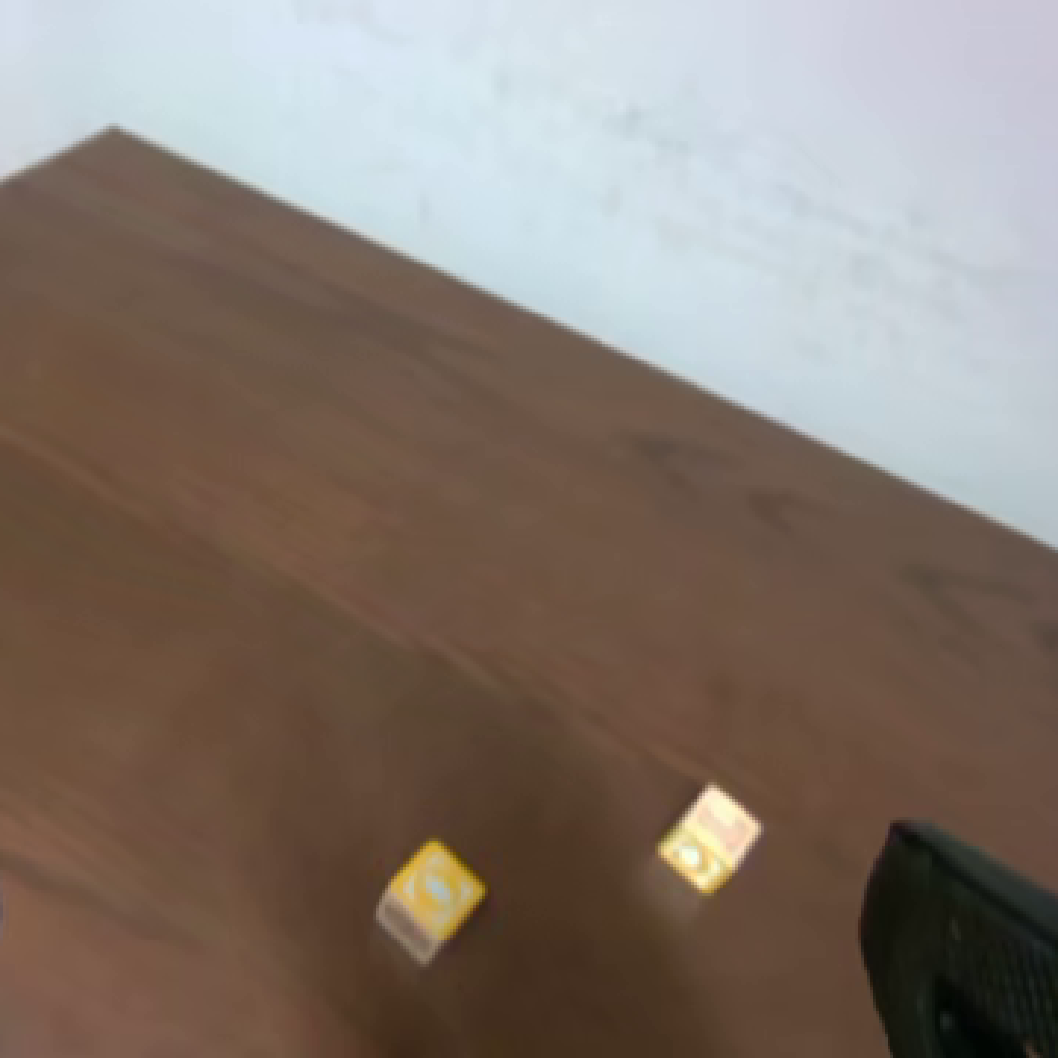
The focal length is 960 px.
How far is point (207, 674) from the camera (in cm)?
45.6
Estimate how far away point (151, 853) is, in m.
0.39
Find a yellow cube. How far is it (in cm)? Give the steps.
Pixel: (430, 897)
Edges: (393, 937), (462, 868)
Size in the image = sqrt((462 - 393)**2 + (937 - 868)**2) = 98 px
Actual size ~ 3.9 cm
Distance = focal length * actual size / size in the image = 960 * 3.9 / 98 = 38.2 cm
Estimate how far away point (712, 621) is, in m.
0.55
